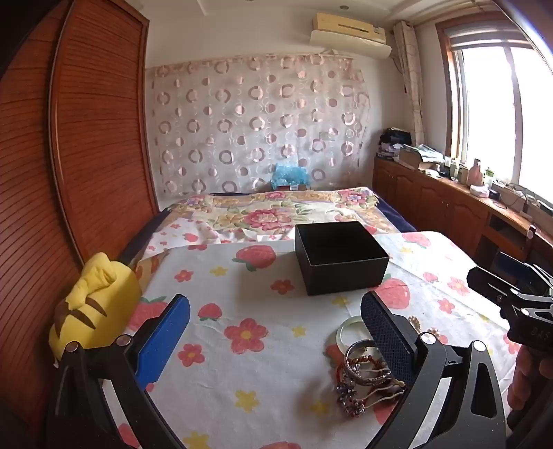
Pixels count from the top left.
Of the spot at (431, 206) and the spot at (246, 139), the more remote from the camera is the spot at (246, 139).
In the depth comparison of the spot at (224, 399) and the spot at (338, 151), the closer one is the spot at (224, 399).
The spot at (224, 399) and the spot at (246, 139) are 6.9 feet apart.
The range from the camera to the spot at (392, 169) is 6.0 feet.
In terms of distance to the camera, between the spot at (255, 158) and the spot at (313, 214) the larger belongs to the spot at (255, 158).
